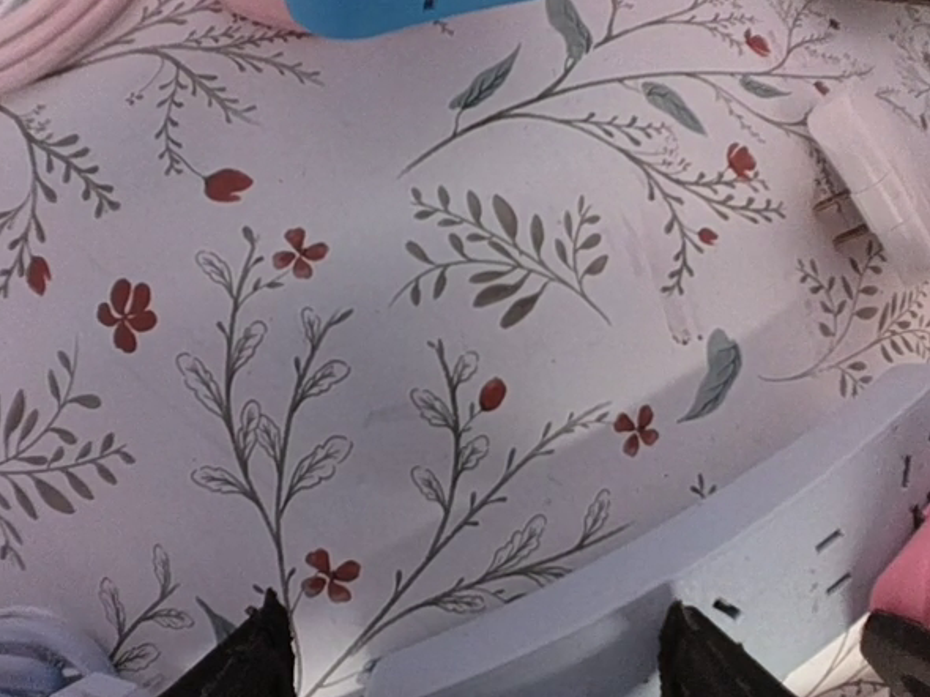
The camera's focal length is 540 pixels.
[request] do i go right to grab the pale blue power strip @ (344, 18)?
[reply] no
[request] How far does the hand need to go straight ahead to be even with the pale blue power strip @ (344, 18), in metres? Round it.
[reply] 0.04
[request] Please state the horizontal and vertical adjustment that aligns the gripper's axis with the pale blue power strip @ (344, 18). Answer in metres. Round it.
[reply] 0.03 left, 0.11 up
